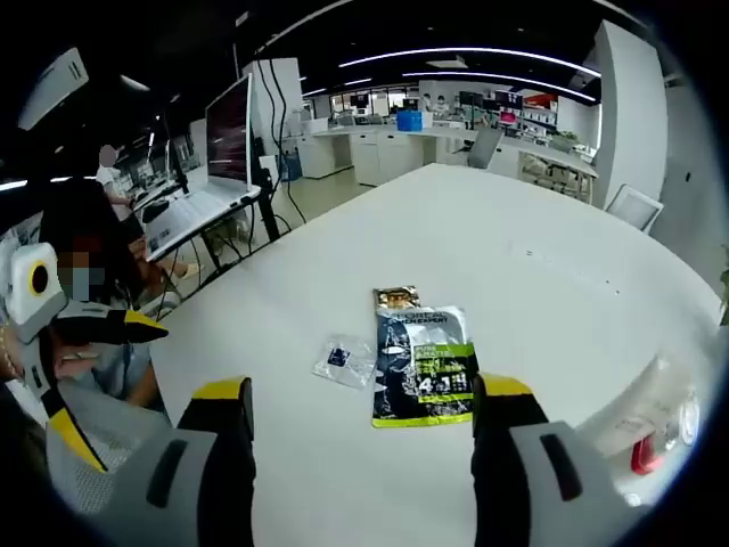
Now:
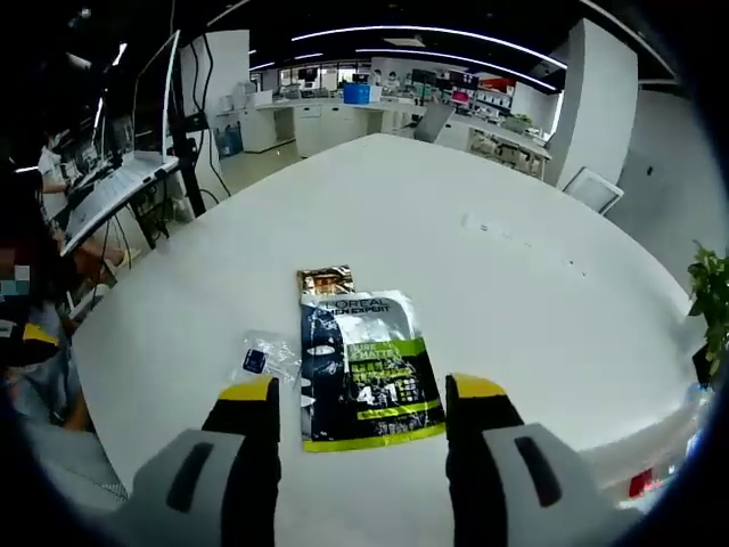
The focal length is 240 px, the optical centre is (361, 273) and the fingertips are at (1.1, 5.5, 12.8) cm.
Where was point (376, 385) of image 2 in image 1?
[434, 377]
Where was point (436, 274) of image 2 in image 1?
[487, 293]
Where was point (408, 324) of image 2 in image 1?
[462, 332]
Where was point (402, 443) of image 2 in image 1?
[451, 423]
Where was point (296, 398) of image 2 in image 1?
[372, 385]
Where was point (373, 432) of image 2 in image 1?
[429, 413]
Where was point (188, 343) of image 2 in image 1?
[276, 342]
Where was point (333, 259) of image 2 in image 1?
[401, 279]
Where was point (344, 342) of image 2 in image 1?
[411, 344]
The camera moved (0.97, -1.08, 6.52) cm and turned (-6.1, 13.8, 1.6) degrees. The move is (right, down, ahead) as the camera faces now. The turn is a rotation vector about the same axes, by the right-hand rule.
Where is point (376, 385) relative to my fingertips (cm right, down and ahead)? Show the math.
Same point in image 1: (434, 377)
Lens distortion: too large to triangulate
Depth by eye ≈ 18.8 cm
Right of the camera ≈ 1.3 cm
Down from the camera ≈ 9.5 cm
Offset = (right, down, depth) - fingertips = (1.3, 9.5, 18.8) - (1.1, 5.5, 12.8) = (0.2, 4.0, 6.0) cm
Would closing now pinch that exact spot? no
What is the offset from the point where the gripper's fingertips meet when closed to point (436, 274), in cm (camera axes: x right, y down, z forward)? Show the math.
Same point in image 1: (487, 293)
Lens distortion: too large to triangulate
Depth by eye ≈ 29.1 cm
Right of the camera ≈ 9.5 cm
Down from the camera ≈ 0.1 cm
Offset = (right, down, depth) - fingertips = (9.5, 0.1, 29.1) - (1.1, 5.5, 12.8) = (8.4, -5.4, 16.3) cm
Would closing now pinch that exact spot? no
